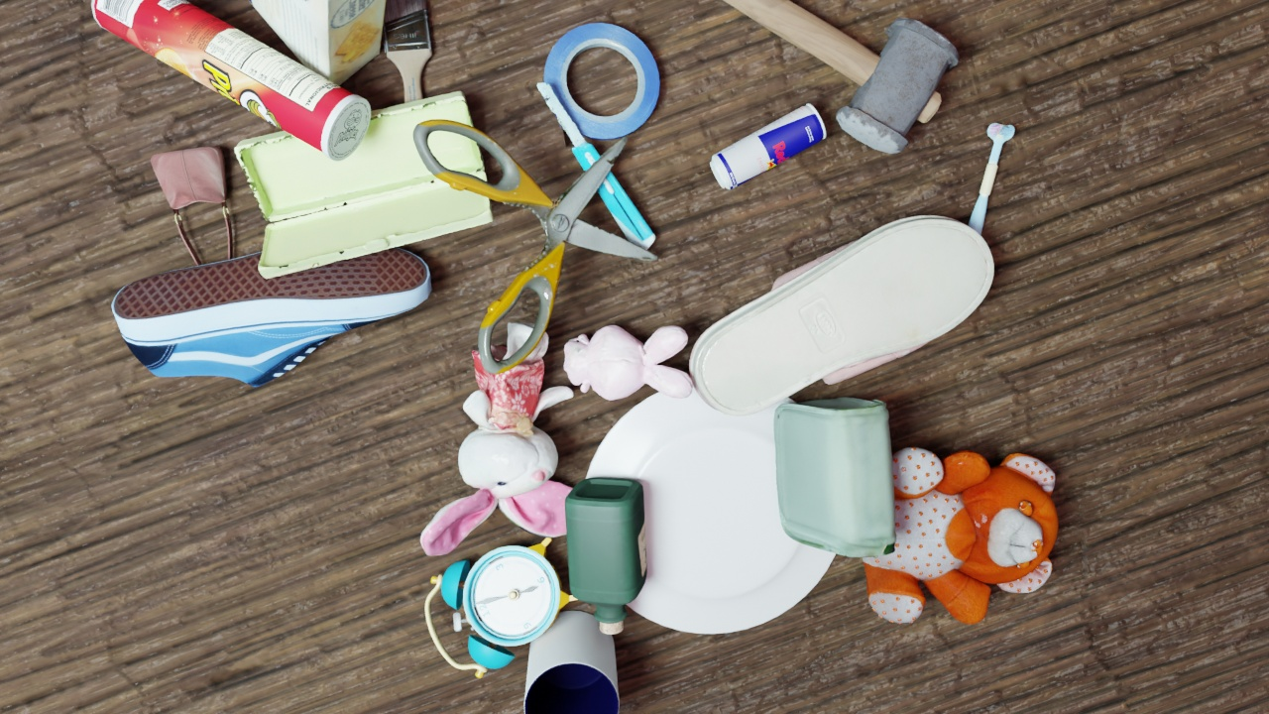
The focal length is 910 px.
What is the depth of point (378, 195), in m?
0.696
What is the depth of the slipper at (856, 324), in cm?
77.3
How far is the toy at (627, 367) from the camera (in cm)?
76.7
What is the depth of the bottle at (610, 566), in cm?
78.5
